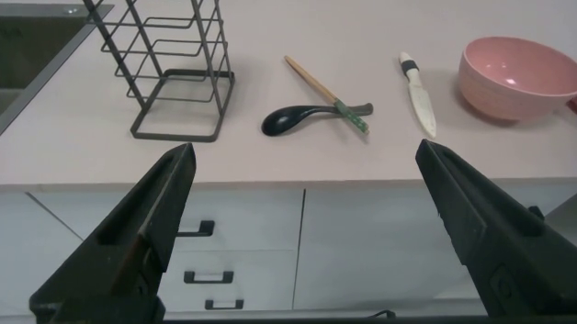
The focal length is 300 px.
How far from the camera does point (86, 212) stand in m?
0.41

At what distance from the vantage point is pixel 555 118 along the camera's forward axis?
0.46 metres

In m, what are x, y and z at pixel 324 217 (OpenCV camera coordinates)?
(0.055, 0.085, 0.460)

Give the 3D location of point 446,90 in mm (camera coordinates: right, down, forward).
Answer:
(253, -115, 488)

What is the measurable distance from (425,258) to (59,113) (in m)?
0.71

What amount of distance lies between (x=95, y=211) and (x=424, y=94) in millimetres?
508

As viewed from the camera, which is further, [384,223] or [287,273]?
[287,273]

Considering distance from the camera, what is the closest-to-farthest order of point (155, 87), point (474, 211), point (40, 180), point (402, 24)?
point (474, 211)
point (40, 180)
point (155, 87)
point (402, 24)

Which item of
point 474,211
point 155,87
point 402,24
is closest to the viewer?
point 474,211

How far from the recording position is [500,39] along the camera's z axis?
1.501ft

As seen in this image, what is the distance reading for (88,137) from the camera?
394mm

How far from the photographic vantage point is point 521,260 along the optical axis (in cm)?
7.3

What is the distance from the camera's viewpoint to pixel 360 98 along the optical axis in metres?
0.46

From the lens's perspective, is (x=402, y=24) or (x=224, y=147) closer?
(x=224, y=147)

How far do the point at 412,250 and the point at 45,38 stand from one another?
0.90 m

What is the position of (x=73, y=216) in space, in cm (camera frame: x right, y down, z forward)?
(-30.3, 7.6, 41.6)

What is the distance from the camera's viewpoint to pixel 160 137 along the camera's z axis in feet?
1.27

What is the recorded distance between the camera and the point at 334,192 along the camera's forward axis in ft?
1.30

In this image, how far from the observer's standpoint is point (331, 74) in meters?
0.50

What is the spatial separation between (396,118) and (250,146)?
0.700ft

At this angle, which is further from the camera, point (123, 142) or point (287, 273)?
point (287, 273)

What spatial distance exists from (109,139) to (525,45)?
607 millimetres

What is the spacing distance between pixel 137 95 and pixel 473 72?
1.449 feet
